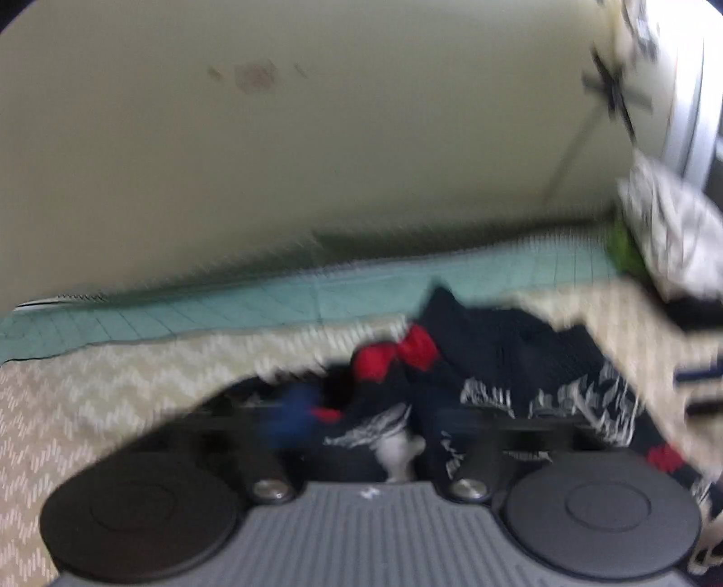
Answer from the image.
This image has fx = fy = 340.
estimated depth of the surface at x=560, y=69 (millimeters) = 347
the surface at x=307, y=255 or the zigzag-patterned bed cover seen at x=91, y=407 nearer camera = zigzag-patterned bed cover seen at x=91, y=407
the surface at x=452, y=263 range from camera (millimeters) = 442
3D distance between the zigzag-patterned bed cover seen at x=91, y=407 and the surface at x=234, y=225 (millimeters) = 274
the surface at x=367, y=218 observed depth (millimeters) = 444
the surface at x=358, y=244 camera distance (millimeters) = 465
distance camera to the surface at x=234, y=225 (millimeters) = 388
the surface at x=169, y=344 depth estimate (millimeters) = 349
